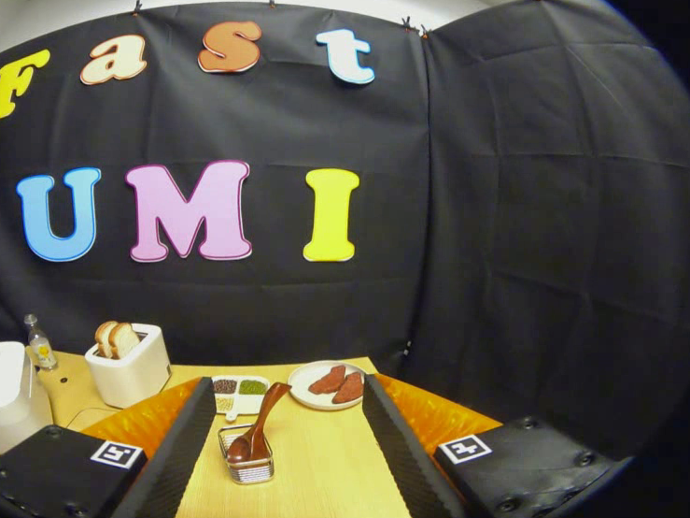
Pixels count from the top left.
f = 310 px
> I want to know how far point (487, 81) is from the holder at pixel (250, 457).
1.212 m
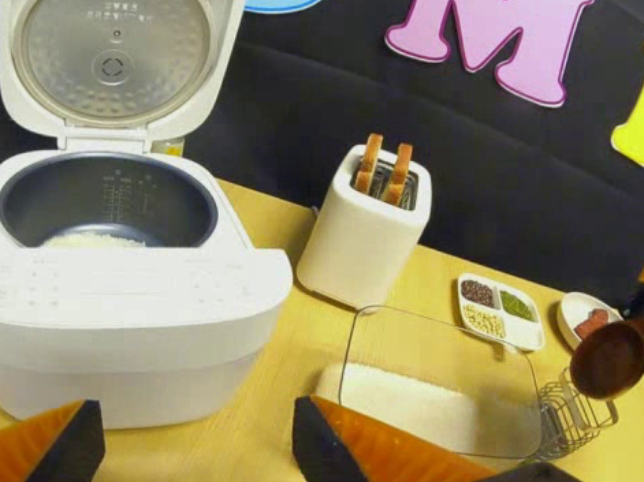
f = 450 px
> I want to know how far the white toaster at pixel (364, 227) is from the rice cooker at pixel (118, 310).
0.327 m
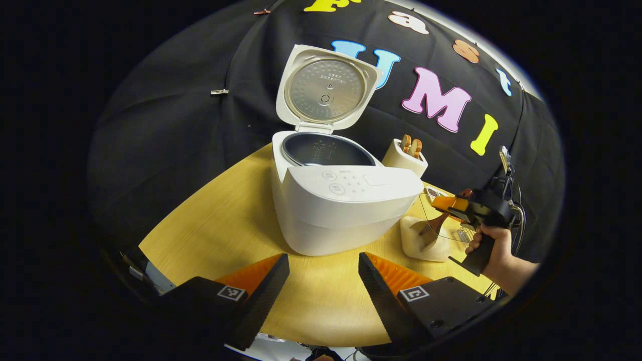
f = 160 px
> I want to know how far point (356, 82) is from the open rice cooker at pixel (345, 208).
0.356 m
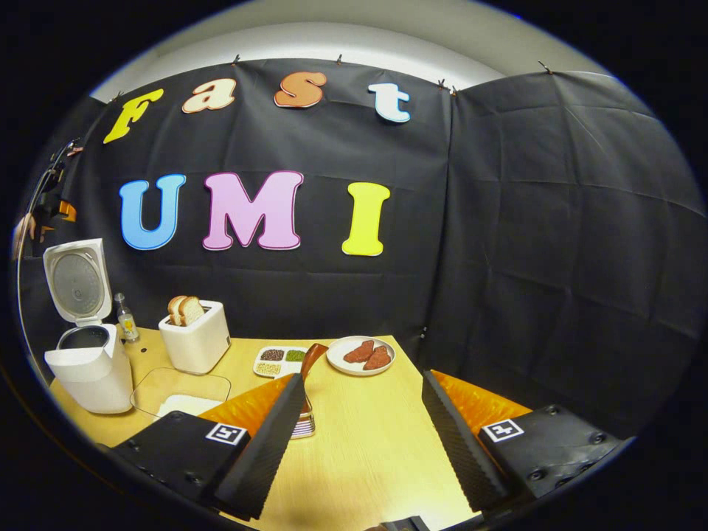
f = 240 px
> I want to know how far point (346, 434) is from the chopstick holder at pixel (304, 425).
0.088 m
